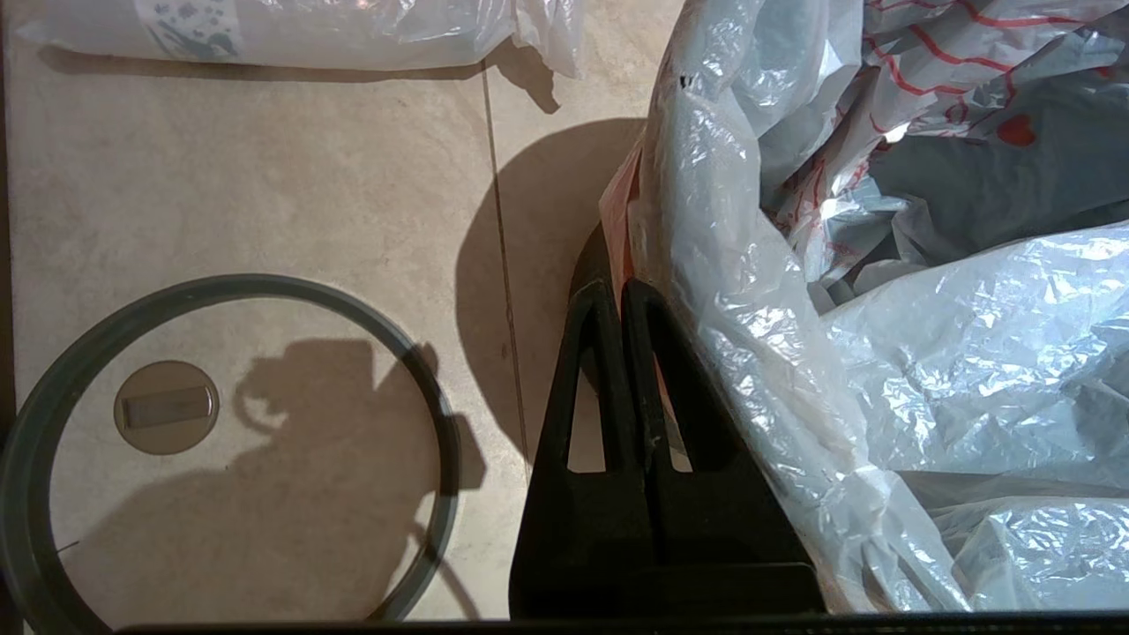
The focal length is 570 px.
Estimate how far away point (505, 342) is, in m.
0.403
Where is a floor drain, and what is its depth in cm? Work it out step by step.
Position in the image: (166, 404)
Endpoints: (166, 361), (166, 454)
Size in pixels = 454 - 361 = 93 px
Actual size ≈ 5.8 cm
Depth = focal length · actual size / size in pixels = 570 · 5.8 / 93 = 35.5 cm
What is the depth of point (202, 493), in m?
0.354
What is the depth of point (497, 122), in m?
0.414
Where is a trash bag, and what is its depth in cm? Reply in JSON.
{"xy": [864, 204], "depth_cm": 33.7}
